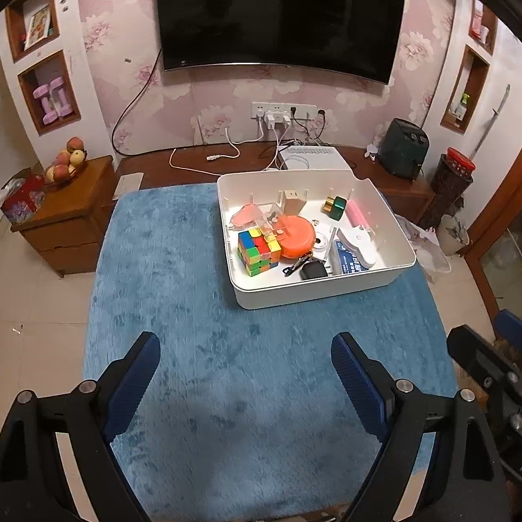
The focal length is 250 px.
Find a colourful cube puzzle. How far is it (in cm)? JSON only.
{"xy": [259, 251], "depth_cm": 38.0}
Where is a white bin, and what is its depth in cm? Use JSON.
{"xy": [268, 289], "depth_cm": 31.7}
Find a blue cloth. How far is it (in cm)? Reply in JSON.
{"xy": [245, 425], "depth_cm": 29.3}
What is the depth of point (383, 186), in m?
1.048
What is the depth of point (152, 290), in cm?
40.3
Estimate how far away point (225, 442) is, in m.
0.280
